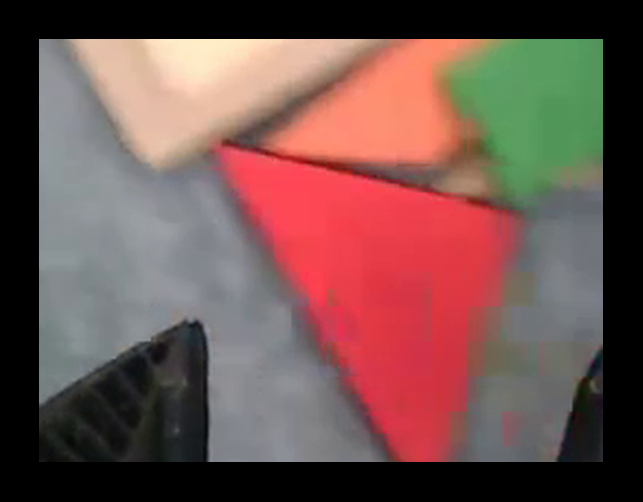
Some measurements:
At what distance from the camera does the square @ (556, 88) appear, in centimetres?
It's roughly 21.2 cm from the lens.
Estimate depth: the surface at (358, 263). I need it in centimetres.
Roughly 21.3 cm.
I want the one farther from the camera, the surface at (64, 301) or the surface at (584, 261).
Probably the surface at (584, 261).
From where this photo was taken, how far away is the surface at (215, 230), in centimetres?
The depth is 21.3 cm.
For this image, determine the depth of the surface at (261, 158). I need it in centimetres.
Roughly 20.3 cm from the viewpoint.
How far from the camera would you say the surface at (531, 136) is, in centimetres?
Somewhere near 21.3 cm.
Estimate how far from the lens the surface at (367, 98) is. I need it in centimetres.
It's roughly 20.8 cm from the lens.
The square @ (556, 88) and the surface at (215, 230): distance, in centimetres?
About 7.8 cm, straight-line.
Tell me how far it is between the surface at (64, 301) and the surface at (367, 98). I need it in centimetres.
About 7.6 cm apart.
